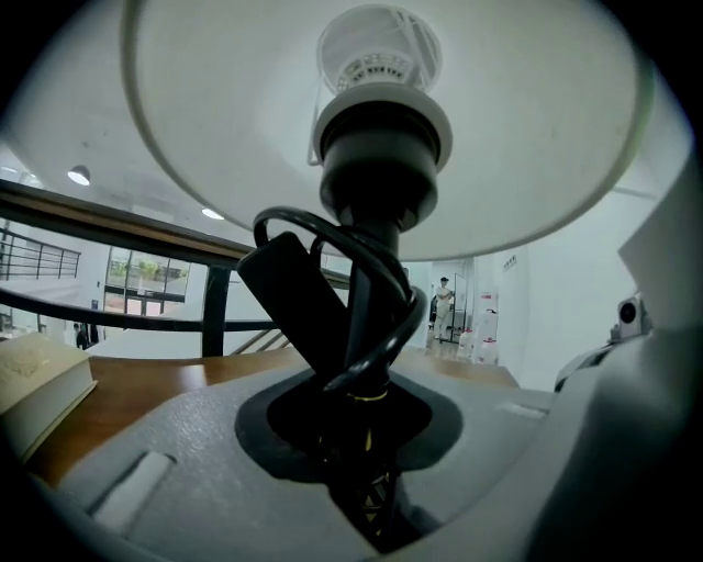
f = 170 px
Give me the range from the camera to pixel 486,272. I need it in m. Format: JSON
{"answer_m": 2.55}
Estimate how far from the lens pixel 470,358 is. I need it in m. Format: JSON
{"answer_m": 2.22}
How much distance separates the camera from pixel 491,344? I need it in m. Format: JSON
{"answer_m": 1.84}
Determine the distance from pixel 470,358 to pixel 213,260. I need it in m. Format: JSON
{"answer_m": 3.28}
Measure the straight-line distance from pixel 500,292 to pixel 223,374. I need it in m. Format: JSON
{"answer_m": 3.07}
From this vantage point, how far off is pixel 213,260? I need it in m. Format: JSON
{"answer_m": 0.37}
